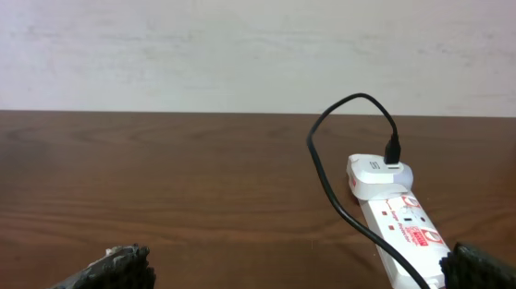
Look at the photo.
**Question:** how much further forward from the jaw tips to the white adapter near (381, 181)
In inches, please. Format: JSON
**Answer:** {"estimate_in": 8.8}

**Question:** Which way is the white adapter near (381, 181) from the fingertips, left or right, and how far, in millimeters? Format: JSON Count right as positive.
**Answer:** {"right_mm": 98}

